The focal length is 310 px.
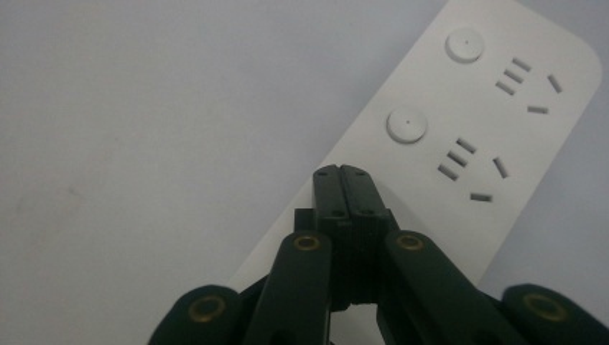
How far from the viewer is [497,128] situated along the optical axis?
0.375 feet

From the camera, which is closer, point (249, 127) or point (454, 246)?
point (454, 246)

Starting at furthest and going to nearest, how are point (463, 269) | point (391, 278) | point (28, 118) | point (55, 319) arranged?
1. point (28, 118)
2. point (55, 319)
3. point (463, 269)
4. point (391, 278)

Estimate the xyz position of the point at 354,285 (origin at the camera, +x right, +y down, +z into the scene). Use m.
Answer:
(0.012, 0.026, 0.072)

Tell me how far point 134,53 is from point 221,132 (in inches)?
2.52

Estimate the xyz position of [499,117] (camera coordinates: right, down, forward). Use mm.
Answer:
(72, -20, 115)

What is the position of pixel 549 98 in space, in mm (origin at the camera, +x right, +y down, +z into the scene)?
(93, -28, 117)

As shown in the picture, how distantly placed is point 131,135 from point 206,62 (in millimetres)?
51

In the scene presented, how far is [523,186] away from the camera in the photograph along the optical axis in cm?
10.9

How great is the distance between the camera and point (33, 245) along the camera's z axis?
0.137 m

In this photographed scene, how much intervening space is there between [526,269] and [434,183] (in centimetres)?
6.8

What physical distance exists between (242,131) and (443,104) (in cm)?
8.8

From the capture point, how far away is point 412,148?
113 millimetres

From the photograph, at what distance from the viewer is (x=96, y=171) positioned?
0.144m

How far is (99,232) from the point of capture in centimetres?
13.8

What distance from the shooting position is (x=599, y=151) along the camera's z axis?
14.6 cm

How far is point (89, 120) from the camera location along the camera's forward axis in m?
0.150

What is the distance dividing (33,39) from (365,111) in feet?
0.572

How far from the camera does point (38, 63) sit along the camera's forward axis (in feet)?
0.515

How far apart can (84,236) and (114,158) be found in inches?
1.45

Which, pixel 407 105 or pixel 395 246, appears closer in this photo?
pixel 395 246

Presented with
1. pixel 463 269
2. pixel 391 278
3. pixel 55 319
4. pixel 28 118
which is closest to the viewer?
pixel 391 278

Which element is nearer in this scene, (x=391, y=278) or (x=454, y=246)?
(x=391, y=278)
